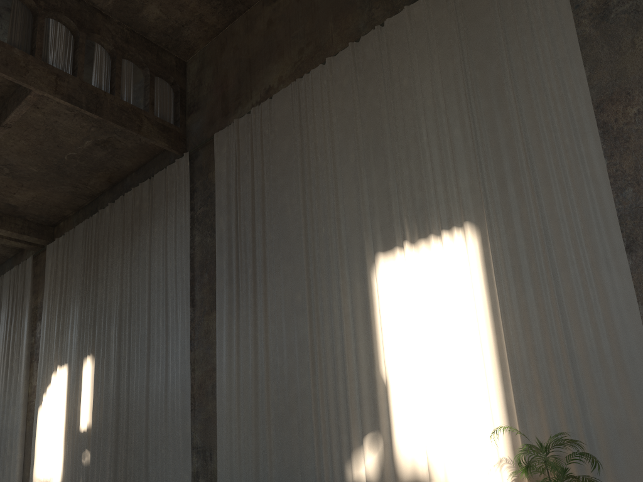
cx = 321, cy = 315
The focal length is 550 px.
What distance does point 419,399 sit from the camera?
8.21 m

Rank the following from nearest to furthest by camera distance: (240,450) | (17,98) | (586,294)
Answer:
(586,294)
(240,450)
(17,98)

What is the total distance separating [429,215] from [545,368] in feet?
9.63

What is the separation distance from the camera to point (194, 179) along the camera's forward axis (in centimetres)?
1332

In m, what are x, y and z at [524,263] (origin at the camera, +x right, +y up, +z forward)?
(2.73, 0.71, 7.44)

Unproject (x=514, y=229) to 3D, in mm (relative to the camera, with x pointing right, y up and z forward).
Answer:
(2660, 1188, 7602)

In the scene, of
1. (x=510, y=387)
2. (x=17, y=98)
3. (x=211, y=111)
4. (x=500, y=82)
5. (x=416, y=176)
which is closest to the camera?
(x=510, y=387)

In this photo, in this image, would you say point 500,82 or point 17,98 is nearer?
point 500,82

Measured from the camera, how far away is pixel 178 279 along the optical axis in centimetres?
1279

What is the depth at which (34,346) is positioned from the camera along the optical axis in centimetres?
1791

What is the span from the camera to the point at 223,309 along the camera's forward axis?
11.6 m

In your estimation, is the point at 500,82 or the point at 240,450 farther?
the point at 240,450

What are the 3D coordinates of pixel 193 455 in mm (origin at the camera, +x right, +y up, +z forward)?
(-2718, -2959, 11680)

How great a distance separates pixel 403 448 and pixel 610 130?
203 inches

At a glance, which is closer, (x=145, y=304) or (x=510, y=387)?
(x=510, y=387)

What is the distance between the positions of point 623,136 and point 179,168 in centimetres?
993

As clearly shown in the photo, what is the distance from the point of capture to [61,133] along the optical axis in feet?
44.3

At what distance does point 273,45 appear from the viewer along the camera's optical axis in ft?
39.8

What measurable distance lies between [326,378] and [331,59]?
6105 millimetres

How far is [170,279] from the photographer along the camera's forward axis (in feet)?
42.5

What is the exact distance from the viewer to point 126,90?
13187 mm

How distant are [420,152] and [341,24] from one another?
385 centimetres

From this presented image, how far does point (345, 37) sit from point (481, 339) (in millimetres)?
6710
